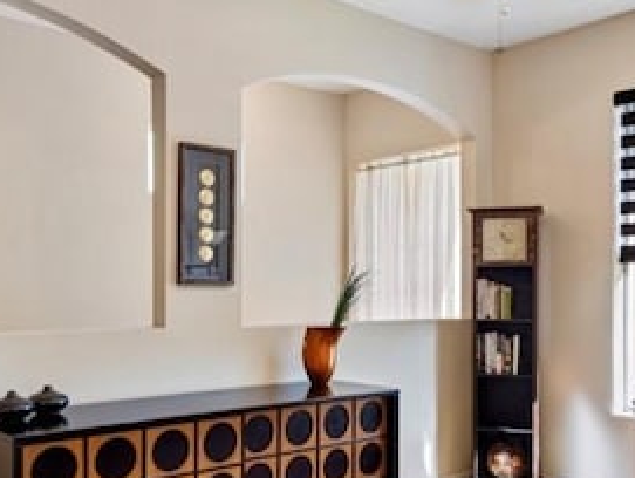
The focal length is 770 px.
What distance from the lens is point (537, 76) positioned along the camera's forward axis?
4819mm

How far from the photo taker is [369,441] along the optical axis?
3541 mm

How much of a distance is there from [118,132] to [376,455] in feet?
8.68

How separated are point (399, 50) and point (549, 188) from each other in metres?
1.25

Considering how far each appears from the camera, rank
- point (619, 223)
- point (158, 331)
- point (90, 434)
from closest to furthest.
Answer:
point (90, 434)
point (158, 331)
point (619, 223)

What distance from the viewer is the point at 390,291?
585 centimetres

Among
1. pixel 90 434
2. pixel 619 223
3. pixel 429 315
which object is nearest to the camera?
pixel 90 434

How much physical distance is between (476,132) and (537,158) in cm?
42

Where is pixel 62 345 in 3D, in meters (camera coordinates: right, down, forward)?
(-1.05, 0.44, 3.13)

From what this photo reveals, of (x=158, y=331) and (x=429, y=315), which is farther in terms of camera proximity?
(x=429, y=315)

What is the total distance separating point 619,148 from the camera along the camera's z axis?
4390 mm

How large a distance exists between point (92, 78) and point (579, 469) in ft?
12.4

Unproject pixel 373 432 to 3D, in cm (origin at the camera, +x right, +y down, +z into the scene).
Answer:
(27, 92, 356)

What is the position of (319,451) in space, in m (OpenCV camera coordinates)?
(0.01, 0.95, 3.35)

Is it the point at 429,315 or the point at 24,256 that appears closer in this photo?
the point at 24,256

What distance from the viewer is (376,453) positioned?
11.7ft

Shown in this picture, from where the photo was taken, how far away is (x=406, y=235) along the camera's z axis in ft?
19.0

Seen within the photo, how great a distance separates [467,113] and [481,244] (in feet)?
2.85

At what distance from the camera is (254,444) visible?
123 inches

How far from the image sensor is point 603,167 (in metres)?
4.43

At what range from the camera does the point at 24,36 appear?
4570 millimetres

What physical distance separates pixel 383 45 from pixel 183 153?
154cm

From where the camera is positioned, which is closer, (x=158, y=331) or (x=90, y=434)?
(x=90, y=434)
